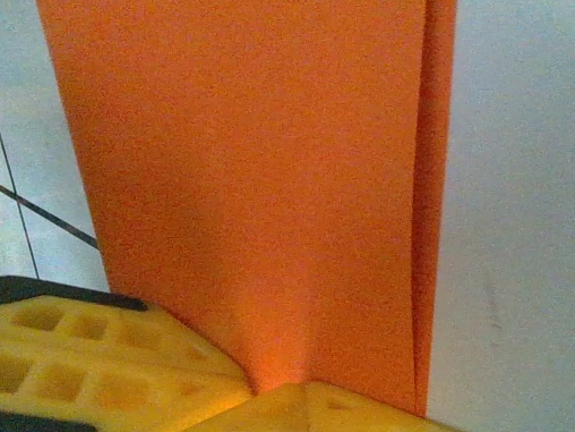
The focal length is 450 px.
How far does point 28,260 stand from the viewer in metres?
0.200

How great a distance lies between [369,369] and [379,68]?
0.151 ft

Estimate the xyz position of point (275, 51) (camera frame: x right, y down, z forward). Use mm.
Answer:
(-2, -24, 68)

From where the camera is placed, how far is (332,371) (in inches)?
3.08

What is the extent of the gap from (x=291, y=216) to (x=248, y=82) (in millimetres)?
23

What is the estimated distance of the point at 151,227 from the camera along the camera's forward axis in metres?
0.107

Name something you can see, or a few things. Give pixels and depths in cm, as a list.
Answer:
- paper (256, 157): 7.7 cm

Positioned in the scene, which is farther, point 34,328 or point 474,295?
point 34,328

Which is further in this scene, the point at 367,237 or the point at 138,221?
the point at 138,221

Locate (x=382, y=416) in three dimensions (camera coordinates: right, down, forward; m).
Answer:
(0.015, 0.032, 0.070)

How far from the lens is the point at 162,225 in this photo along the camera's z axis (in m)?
0.104

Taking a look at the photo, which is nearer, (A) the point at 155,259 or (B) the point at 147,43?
(B) the point at 147,43

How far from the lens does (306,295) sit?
77 millimetres

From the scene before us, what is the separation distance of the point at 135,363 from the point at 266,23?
0.072 meters

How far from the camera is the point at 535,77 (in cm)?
4.2

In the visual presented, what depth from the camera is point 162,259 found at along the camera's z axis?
0.109 meters

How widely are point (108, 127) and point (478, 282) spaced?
91mm

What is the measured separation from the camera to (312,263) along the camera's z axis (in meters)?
0.074
